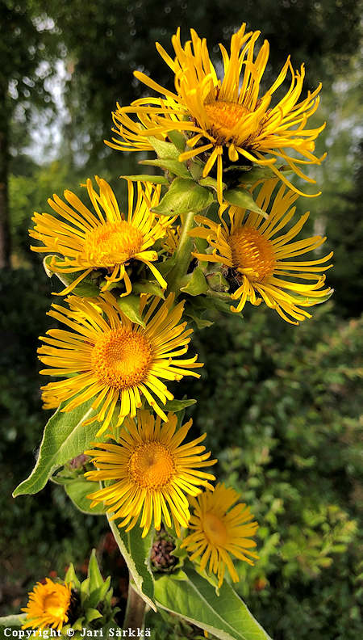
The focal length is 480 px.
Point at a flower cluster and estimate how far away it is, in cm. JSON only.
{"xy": [166, 283], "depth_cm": 19.9}
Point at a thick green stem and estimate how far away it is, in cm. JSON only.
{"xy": [181, 254], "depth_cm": 21.0}
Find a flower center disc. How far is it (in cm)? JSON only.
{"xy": [112, 243], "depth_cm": 20.1}
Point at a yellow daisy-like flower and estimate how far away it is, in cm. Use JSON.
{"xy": [224, 110], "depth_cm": 18.1}
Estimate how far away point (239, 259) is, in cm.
19.8
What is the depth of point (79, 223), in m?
0.21
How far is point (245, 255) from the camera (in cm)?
19.9
